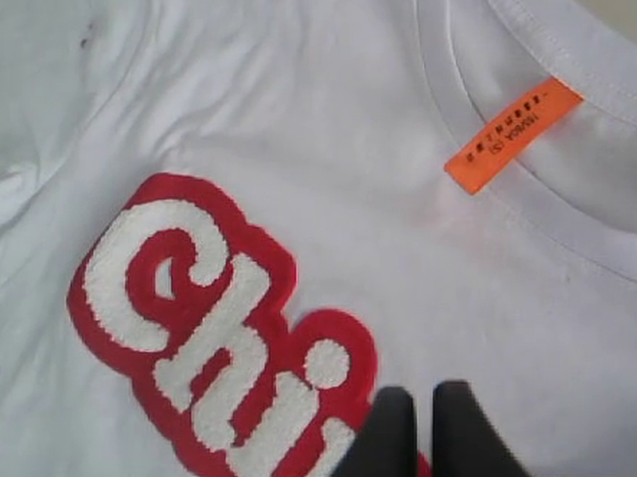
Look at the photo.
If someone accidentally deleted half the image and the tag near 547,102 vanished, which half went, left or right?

right

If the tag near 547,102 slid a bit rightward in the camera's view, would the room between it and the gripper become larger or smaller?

larger

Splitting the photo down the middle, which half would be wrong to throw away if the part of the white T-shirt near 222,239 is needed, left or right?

left

